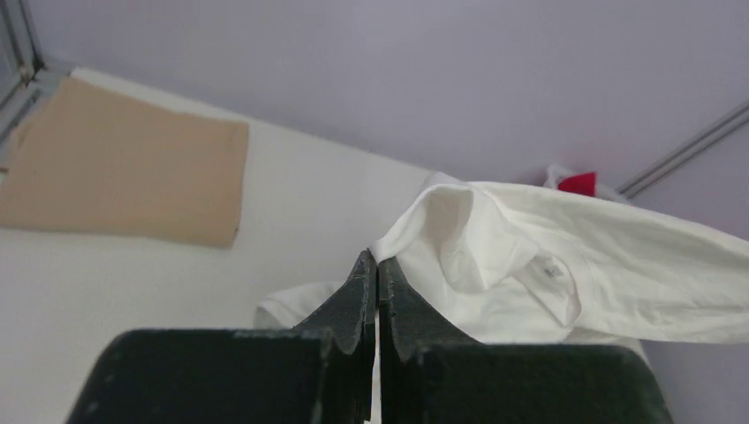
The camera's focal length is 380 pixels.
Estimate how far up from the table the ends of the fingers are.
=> 0.370 metres.
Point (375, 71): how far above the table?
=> 0.160 metres.
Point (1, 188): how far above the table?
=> 0.028 metres.
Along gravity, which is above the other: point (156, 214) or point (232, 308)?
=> Point (156, 214).
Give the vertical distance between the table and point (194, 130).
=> 0.015 metres.
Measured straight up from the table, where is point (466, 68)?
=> 0.224 metres.
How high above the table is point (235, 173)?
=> 0.016 metres.
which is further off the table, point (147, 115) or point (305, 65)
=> Point (305, 65).
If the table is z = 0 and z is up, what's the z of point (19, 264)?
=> 0.000 metres.
